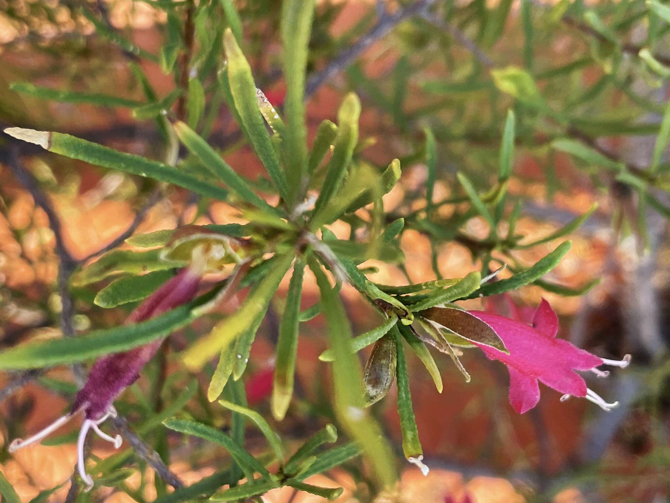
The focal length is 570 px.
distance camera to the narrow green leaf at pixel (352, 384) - 5.4 centimeters
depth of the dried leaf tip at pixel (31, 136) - 5.8 centimeters
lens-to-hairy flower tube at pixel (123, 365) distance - 6.5 centimeters
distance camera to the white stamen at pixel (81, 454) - 7.1 centimeters
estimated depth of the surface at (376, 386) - 6.9 centimeters
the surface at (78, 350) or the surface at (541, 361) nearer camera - the surface at (78, 350)
